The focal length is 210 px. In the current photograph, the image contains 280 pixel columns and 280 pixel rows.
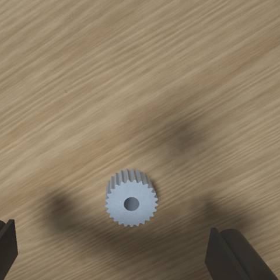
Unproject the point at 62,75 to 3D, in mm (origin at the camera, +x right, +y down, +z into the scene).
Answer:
(-46, -39, 123)

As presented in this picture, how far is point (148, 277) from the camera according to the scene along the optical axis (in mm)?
168

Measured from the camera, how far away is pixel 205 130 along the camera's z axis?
0.143 meters

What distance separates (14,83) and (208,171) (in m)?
0.137

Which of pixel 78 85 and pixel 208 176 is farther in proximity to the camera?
pixel 208 176

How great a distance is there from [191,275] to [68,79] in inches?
6.72

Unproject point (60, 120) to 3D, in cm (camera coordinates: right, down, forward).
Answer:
(-5.0, -1.2, 12.9)

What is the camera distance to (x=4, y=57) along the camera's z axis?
116 mm

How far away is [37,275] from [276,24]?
0.232m

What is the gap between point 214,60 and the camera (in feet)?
0.435

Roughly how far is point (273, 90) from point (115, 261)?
0.523ft

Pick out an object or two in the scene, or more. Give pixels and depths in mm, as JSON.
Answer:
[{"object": "gear", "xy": [131, 205], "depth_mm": 136}]

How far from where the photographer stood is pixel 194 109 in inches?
5.45

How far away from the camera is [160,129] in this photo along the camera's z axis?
0.456 feet

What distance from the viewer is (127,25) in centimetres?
12.1

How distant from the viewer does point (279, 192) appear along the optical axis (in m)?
0.161
